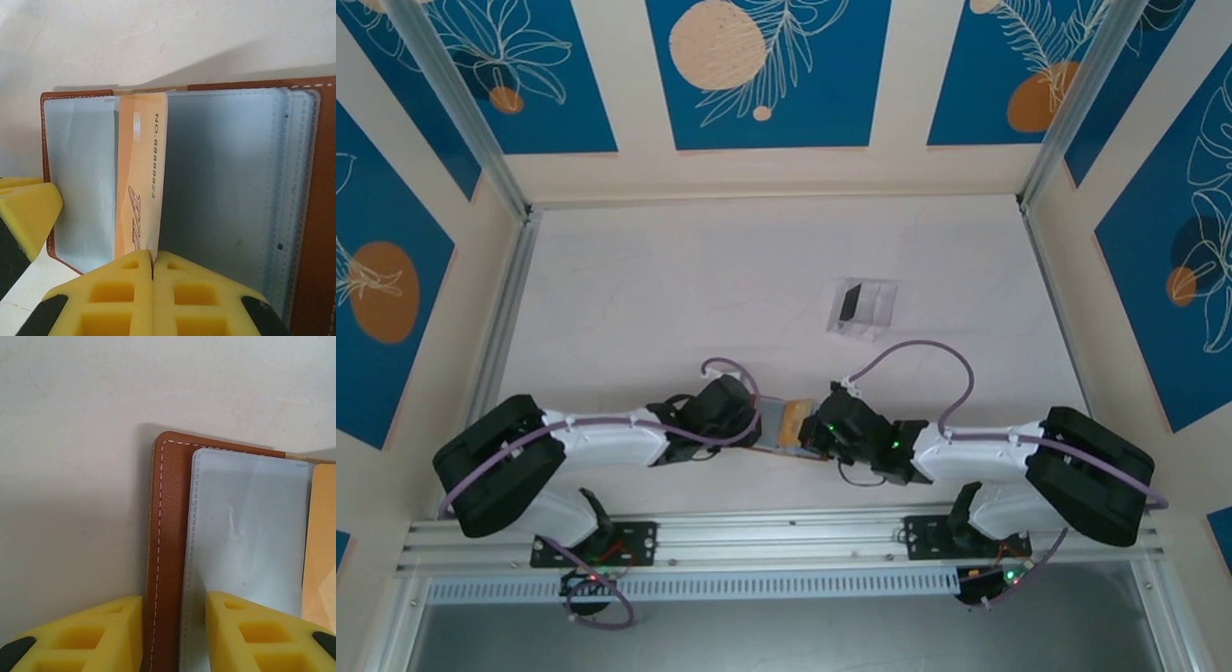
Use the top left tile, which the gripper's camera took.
Is the thin tan-gold plastic credit card at (142, 175) more distant from the camera than 5 centimeters? (yes/no)
=> yes
camera to the spot at pixel (62, 263) distance pls
Measure in centimetres. Tell me briefly.
=> Around 16.5 centimeters.
What's the distance to the spot at pixel (248, 132) from the camera position in centimetres? Tell me briefly.
=> The camera is 8.6 centimeters from the spot at pixel (248, 132).
Of the two, the spot at pixel (23, 71) and the spot at pixel (277, 140), which is closest to the camera? Tell me briefly.
=> That's the spot at pixel (277, 140).
Depth-wise, the spot at pixel (180, 217) or the spot at pixel (2, 72): which comes first? Tell me briefly.
=> It looks like the spot at pixel (180, 217) is nearer.
